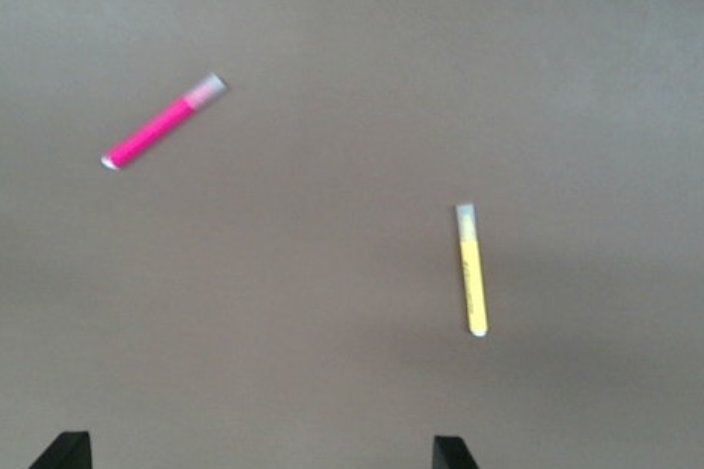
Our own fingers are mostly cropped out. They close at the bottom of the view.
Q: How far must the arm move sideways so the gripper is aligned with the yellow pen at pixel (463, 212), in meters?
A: Lining my fingers up with the yellow pen at pixel (463, 212) takes a sideways move of 0.164 m right.
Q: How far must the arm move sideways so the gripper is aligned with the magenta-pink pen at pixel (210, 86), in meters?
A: Lining my fingers up with the magenta-pink pen at pixel (210, 86) takes a sideways move of 0.073 m left.
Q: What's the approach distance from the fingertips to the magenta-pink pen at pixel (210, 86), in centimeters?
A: Looking down the gripper's axis, the fingertips are behind the magenta-pink pen at pixel (210, 86) by 38.7 cm.
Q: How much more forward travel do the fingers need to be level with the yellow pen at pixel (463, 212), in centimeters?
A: Looking down the gripper's axis, the fingertips are behind the yellow pen at pixel (463, 212) by 39.3 cm.
